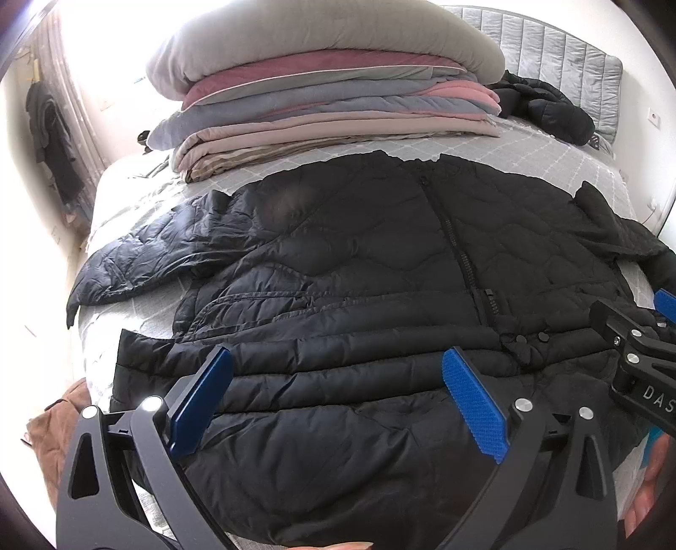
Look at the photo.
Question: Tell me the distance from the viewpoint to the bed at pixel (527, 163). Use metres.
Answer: 0.478 m

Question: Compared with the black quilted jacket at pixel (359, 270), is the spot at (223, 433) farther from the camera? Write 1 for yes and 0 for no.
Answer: 0

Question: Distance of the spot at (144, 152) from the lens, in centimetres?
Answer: 83.7 cm

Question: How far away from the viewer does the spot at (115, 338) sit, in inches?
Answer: 8.7 in

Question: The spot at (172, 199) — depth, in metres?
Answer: 0.464 m

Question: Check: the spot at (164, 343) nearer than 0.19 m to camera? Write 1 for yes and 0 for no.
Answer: 1

